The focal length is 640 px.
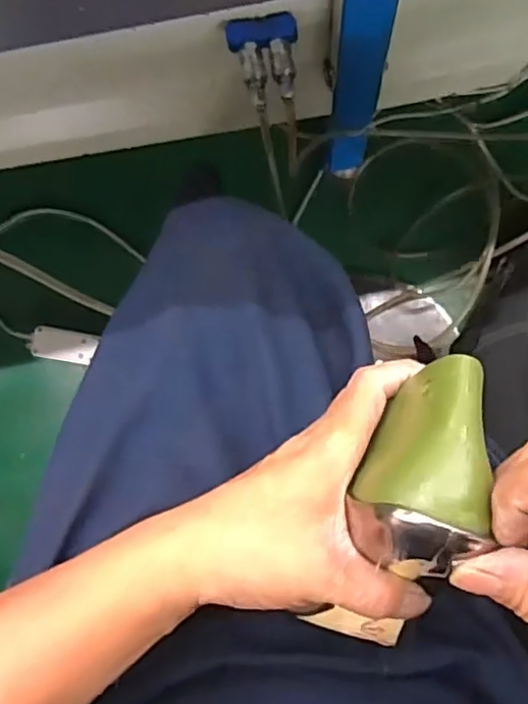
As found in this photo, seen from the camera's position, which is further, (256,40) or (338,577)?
(256,40)

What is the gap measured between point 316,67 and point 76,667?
61.7cm

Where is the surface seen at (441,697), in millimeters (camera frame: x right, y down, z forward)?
(98, 189, 353)

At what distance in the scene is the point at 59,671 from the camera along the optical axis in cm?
28.1

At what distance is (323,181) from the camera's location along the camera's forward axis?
96.4 cm

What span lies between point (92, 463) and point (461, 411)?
0.256m

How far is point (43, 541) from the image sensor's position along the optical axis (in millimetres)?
414

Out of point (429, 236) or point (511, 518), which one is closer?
point (511, 518)

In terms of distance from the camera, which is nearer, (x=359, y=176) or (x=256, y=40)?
(x=256, y=40)

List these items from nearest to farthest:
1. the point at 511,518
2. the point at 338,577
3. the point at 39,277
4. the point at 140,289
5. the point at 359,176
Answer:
1. the point at 511,518
2. the point at 338,577
3. the point at 140,289
4. the point at 39,277
5. the point at 359,176

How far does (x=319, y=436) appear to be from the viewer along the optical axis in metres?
0.310

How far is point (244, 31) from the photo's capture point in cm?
60.4

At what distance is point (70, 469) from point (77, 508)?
2.6 centimetres

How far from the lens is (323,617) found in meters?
0.349

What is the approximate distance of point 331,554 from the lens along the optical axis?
0.288 meters

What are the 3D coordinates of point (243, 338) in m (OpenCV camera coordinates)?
(-0.014, -0.010, 0.466)

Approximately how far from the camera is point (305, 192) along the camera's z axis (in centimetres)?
96.8

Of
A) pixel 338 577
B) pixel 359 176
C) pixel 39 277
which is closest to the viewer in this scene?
pixel 338 577

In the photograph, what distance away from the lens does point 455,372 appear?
0.277 m

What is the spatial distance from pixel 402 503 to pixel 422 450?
24 mm

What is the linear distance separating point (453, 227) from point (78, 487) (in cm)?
65.7

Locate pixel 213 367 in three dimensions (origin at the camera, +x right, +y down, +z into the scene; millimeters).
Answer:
(-35, 11, 462)

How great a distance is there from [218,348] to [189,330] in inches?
0.98
